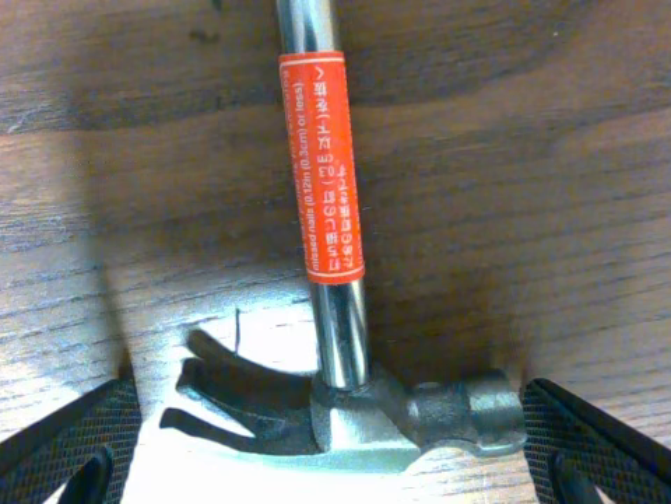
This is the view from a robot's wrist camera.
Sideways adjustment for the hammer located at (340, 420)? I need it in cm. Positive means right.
0.3
